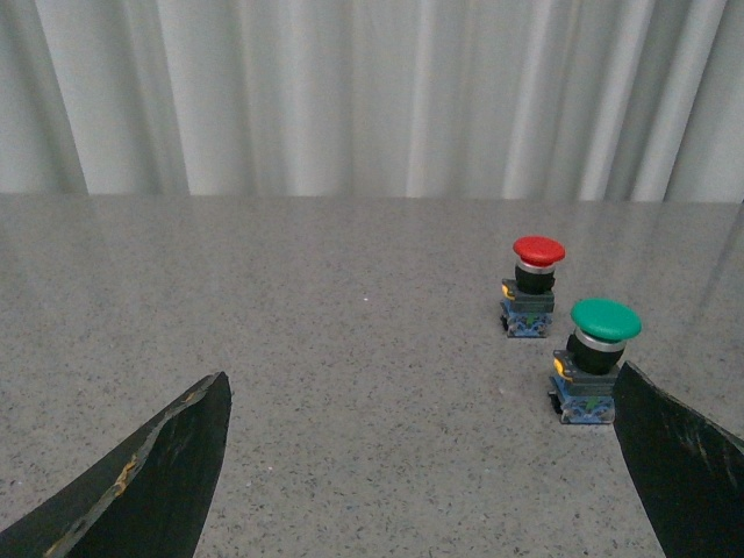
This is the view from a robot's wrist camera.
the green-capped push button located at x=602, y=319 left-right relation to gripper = Right
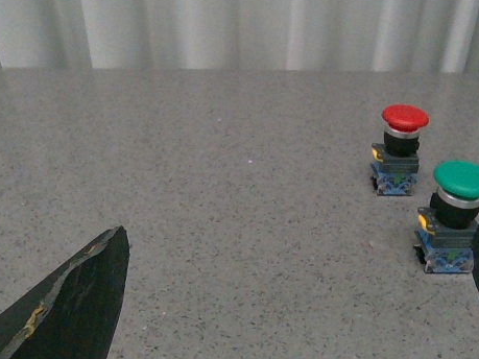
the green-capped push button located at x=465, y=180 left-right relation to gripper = Right
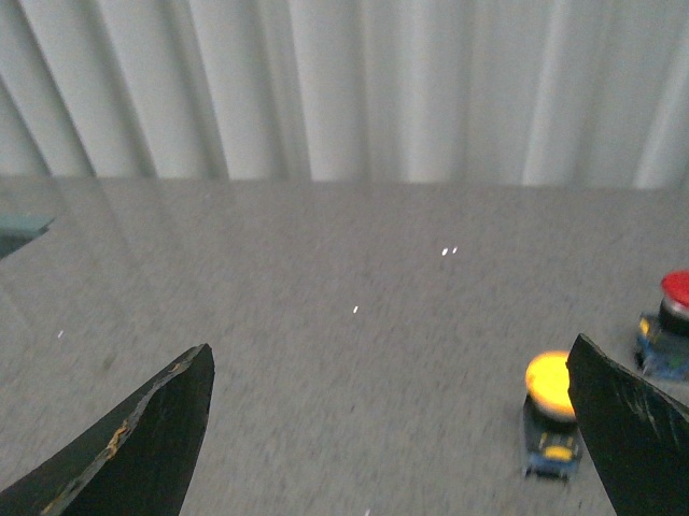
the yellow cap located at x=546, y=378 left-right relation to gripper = Right
